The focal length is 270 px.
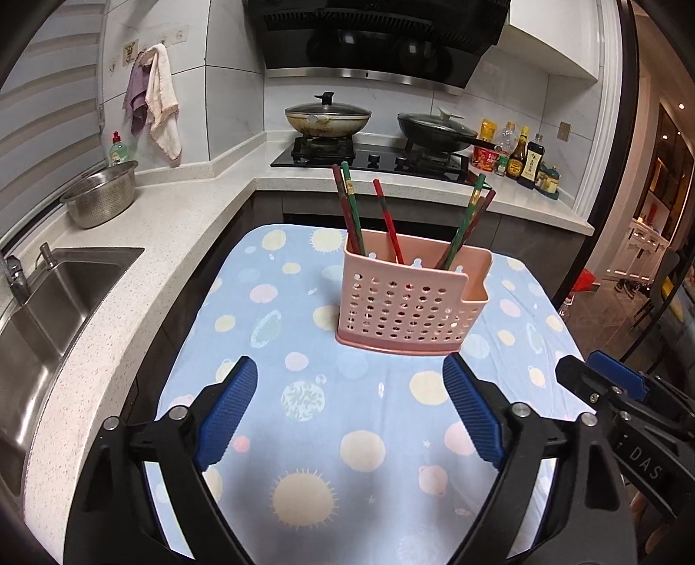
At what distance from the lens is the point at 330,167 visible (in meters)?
0.781

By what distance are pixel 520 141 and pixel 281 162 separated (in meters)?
1.069

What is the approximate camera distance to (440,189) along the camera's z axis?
28.68 inches

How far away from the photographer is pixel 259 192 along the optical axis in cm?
72.7

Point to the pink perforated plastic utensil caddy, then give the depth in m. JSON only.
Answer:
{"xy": [413, 299], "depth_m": 0.294}

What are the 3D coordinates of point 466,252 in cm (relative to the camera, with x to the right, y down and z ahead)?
(15.2, -3.8, 31.8)

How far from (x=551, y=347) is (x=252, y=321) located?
513 mm

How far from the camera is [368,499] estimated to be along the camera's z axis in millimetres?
206

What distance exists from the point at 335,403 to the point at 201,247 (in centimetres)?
36.4

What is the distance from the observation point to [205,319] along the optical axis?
14.31 inches

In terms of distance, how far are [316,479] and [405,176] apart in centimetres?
80.5

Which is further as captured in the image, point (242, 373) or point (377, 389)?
point (377, 389)

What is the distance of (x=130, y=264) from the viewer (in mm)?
360

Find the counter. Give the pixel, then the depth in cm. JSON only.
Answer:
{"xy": [210, 210], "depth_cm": 52.1}

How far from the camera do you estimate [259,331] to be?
357 mm

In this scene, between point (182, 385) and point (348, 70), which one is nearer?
point (182, 385)

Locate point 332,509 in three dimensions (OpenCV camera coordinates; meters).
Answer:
(-0.015, 0.226, 0.195)

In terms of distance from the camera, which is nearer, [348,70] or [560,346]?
[560,346]

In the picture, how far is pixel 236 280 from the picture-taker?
438mm
